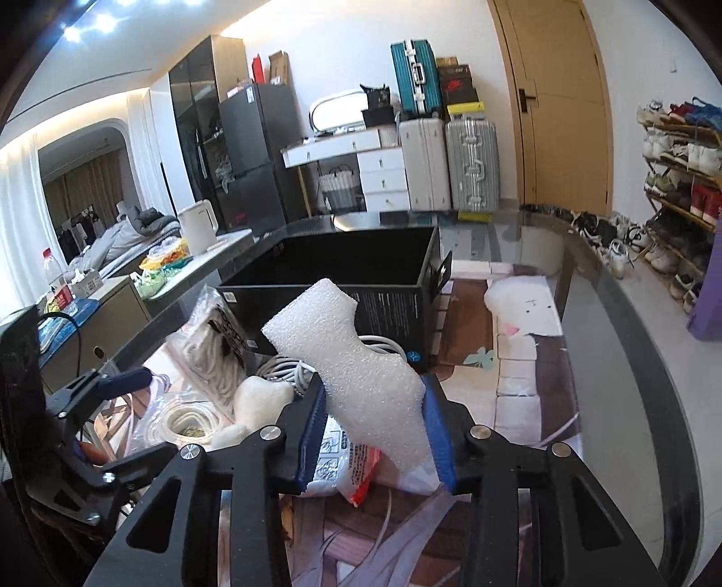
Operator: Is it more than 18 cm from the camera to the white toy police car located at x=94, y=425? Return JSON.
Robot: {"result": null}
Operator: Give the pixel coordinates of a white foam block. Return JSON.
Robot: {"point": [348, 357]}
